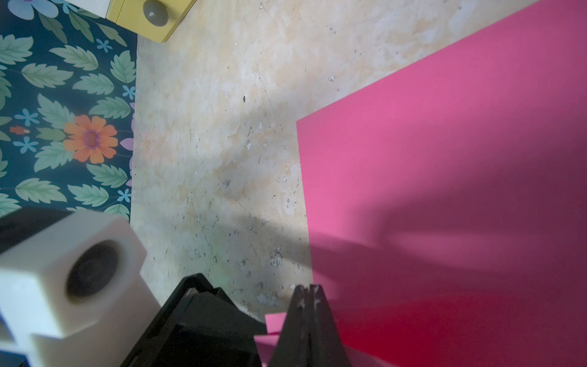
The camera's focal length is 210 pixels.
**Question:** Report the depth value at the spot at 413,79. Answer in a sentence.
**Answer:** The spot at 413,79 is at a depth of 10.8 centimeters.

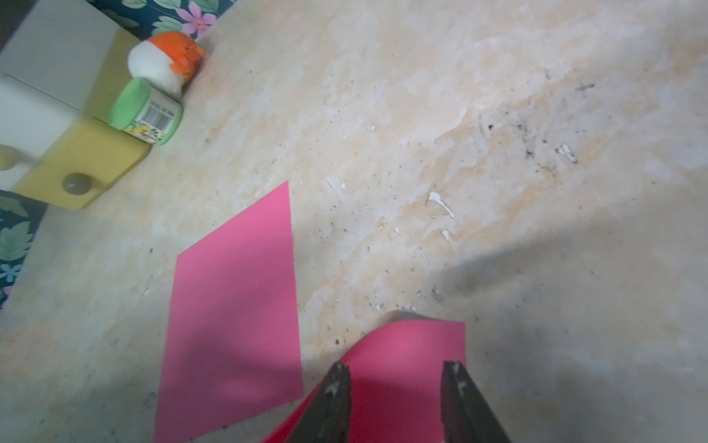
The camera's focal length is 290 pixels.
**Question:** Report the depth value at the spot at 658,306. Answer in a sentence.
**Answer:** The spot at 658,306 is at a depth of 9.3 centimeters.

